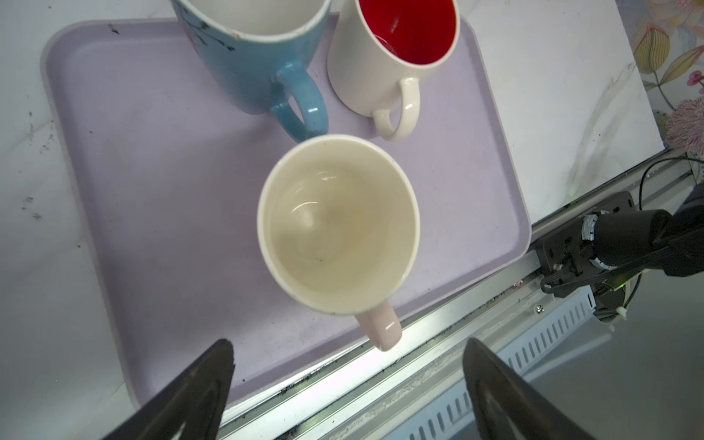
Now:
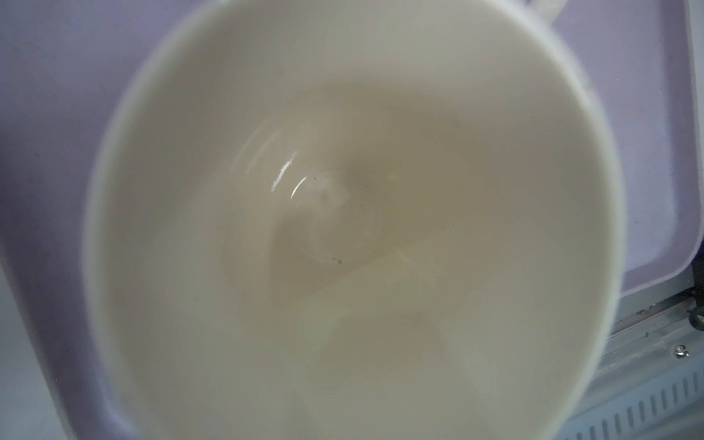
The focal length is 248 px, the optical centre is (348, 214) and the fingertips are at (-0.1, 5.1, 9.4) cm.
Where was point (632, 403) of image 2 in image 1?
[517, 349]
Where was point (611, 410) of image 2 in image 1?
[505, 355]
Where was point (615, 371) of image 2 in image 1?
[502, 327]
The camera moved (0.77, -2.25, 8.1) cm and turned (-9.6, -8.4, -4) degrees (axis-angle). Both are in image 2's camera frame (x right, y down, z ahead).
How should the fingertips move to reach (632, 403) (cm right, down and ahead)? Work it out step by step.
Same point in image 1: (517, 349)
Lens distortion: small
With the camera's turn undone = (517, 349) rotated by (9.6, 8.4, 4) degrees = (550, 324)
Shift in x = 550 - 632 = -82 px
Pixels from centre = 550 - 348 = 202 px
Depth = (focal length × move right - pixels from centre × move ahead) / shift = (248 × 0.77 - 202 × 8.1) / (-82) = (190.96 - 1636.2) / (-82) = -1445.24 / (-82) = 17.6 cm
Right of the camera ≈ 20.2 cm
Down from the camera ≈ 12.6 cm
Offset = (right, down, depth) - fingertips = (20.2, 12.6, 17.6) - (-0.1, 5.1, 9.4) = (20.3, 7.5, 8.2) cm
Would the fingertips close on that exact spot? no
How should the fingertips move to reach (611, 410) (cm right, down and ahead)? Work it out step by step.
Same point in image 1: (505, 355)
Lens distortion: small
With the camera's turn undone = (505, 355) rotated by (9.6, 8.4, 4) degrees = (535, 327)
Shift in y = 327 - 410 = -83 px
Pixels from centre = 327 - 214 = 113 px
Depth = (focal length × move down - pixels from centre × move ahead) / shift = (248 × (-2.25) - 113 × 8.1) / (-83) = (-558 - 915.3) / (-83) = -1473.3 / (-83) = 17.8 cm
Right of the camera ≈ 18.9 cm
Down from the camera ≈ 13.2 cm
Offset = (right, down, depth) - fingertips = (18.9, 13.2, 17.8) - (-0.1, 5.1, 9.4) = (19.0, 8.1, 8.4) cm
Would the fingertips close on that exact spot? no
